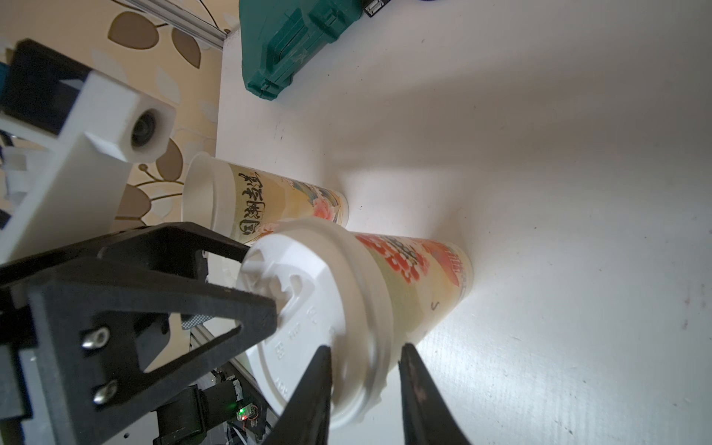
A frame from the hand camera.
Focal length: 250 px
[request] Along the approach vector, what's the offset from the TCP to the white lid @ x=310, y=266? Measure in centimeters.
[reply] 2.6 centimeters
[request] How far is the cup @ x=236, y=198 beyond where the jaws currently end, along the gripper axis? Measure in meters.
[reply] 0.138 meters
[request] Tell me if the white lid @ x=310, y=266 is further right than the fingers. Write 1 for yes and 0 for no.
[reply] 0
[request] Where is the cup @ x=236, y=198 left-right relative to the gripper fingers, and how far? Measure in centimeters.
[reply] 11.2 centimeters left
